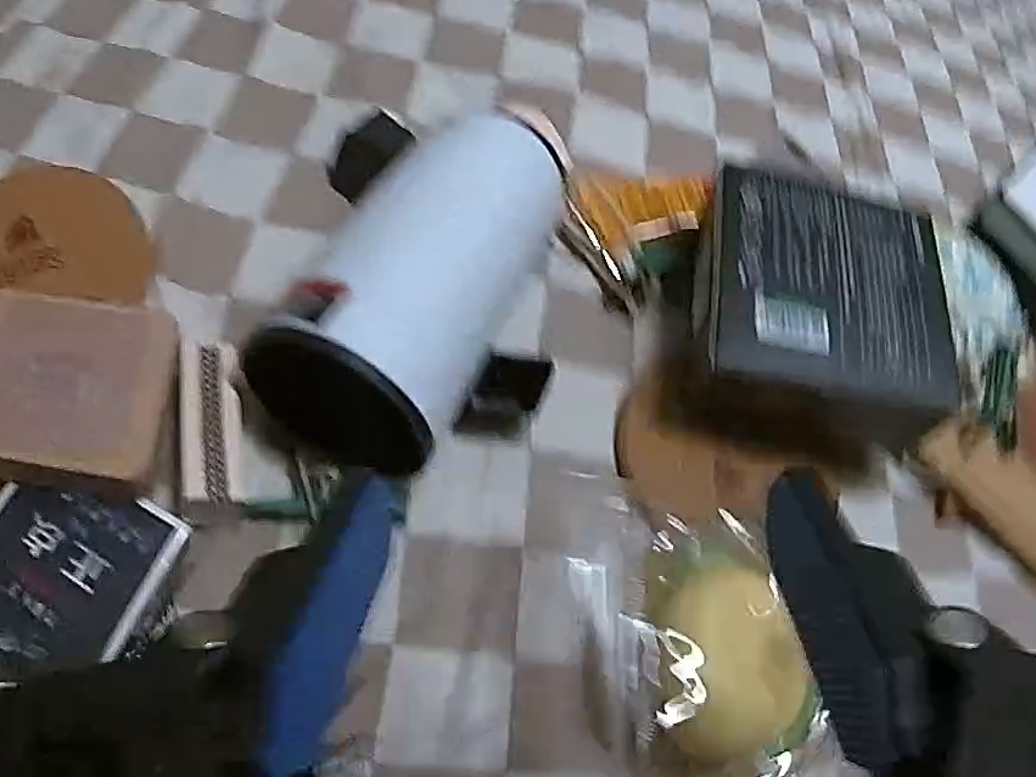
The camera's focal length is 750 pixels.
### one word, left or right: which side of the white tumbler is the round cork coaster at (48, 228) on in the picture?
Left

### To put the white tumbler at the round cork coaster at (48, 228), which way in the frame must it move? Answer with up or down.
Up

### Centring the black box at (819, 288) horizontally in the frame: does it need to travel right or left?
Left

### Based on the image, is the white tumbler less than 0.04 metres across? (Y/N)
N

